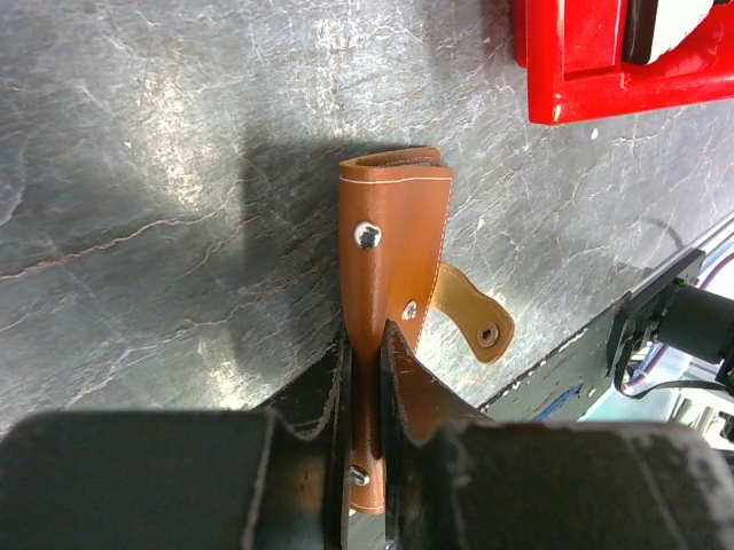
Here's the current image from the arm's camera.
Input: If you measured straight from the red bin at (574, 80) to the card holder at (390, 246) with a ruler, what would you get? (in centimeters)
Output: 8.5
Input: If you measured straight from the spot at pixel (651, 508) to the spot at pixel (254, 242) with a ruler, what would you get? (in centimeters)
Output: 11.7
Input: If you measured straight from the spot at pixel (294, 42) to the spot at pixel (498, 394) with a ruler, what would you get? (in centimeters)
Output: 23.6
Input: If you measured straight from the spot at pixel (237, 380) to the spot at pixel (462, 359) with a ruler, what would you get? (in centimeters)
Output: 12.9
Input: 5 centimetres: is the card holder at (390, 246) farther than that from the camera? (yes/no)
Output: yes
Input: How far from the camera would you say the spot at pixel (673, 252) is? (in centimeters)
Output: 44.0
